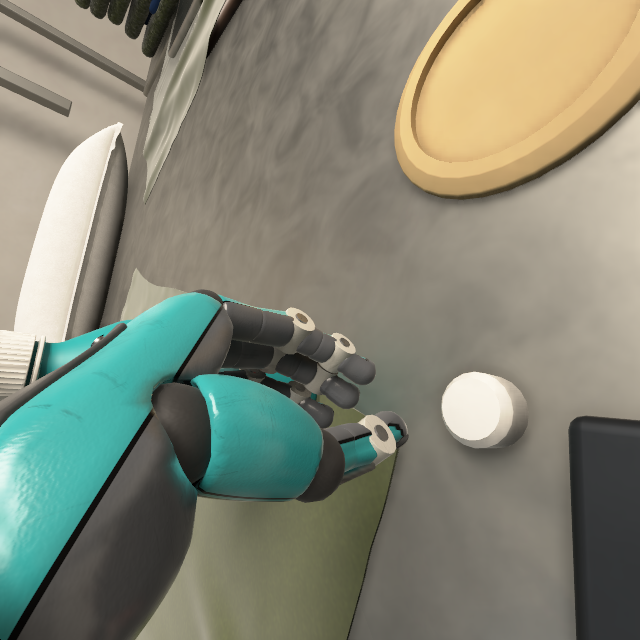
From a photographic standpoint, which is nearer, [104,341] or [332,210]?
[104,341]

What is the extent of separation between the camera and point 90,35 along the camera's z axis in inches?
73.16

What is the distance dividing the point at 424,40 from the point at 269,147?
197mm

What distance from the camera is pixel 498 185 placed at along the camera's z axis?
16.8 centimetres

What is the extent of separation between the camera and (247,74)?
1.640 ft

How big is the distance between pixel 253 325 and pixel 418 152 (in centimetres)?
16.6

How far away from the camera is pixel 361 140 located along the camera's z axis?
0.868 ft

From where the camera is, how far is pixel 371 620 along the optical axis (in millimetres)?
175

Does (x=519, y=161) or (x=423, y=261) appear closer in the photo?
(x=519, y=161)

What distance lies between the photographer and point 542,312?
14.6 cm

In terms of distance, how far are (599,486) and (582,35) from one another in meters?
0.180

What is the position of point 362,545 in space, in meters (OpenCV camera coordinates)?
(0.022, 0.117, 0.186)

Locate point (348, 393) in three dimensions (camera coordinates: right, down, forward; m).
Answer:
(0.010, 0.025, 0.120)

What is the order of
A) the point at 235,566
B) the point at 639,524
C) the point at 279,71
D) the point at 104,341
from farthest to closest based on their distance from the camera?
1. the point at 279,71
2. the point at 235,566
3. the point at 639,524
4. the point at 104,341

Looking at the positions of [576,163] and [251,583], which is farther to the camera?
[251,583]

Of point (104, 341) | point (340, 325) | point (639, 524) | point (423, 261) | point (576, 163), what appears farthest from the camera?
point (340, 325)

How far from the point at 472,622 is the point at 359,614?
0.209ft

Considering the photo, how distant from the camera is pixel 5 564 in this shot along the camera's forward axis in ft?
0.113

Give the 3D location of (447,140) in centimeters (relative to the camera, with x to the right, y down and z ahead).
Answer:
(7.0, -9.9, 19.9)

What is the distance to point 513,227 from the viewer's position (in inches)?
6.40

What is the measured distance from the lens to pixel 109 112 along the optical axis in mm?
1881

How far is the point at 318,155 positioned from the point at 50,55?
2.241 m
